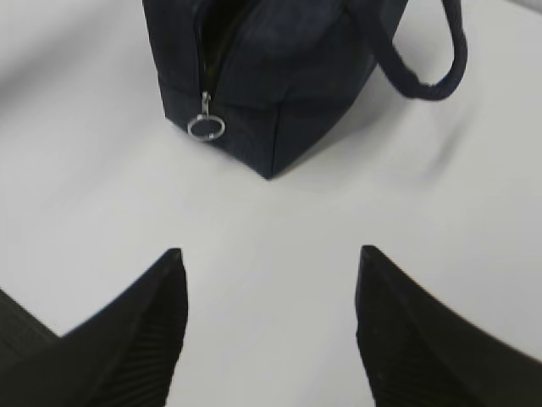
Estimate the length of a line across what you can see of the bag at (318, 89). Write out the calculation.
Actual span ≈ 22.2 cm
Edges: (160, 89), (454, 89)
Apparent span = 454 − 160 = 294 px
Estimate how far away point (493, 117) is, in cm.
42.7
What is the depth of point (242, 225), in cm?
36.8
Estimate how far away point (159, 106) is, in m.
0.428
